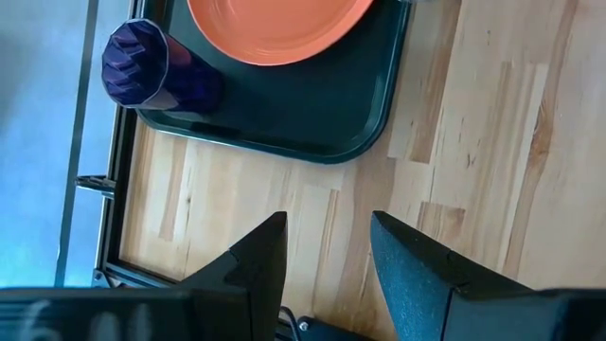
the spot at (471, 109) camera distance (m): 0.315
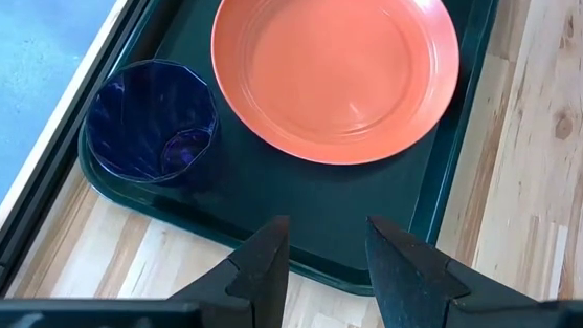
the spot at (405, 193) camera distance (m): 0.341
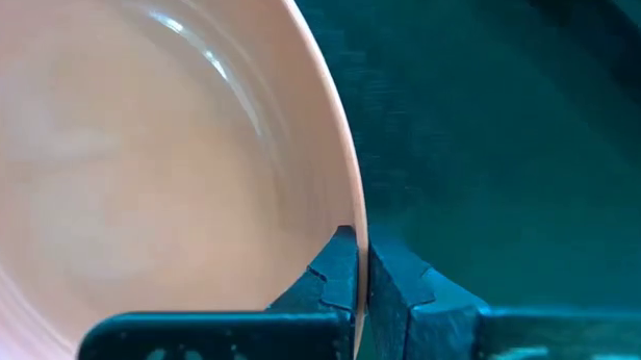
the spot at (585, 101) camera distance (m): 0.120
